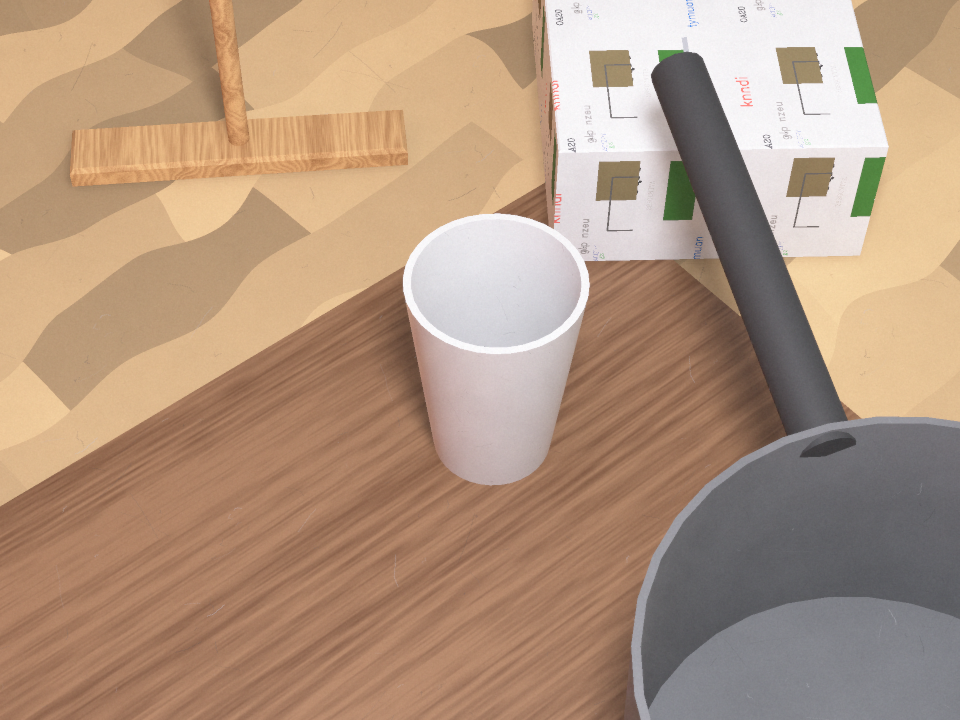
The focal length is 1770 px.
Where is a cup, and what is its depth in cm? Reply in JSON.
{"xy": [494, 307], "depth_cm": 72.9}
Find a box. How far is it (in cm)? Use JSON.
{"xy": [766, 95], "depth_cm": 78.3}
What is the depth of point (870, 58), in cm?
90.7
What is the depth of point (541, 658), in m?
0.69
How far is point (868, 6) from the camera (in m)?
0.93
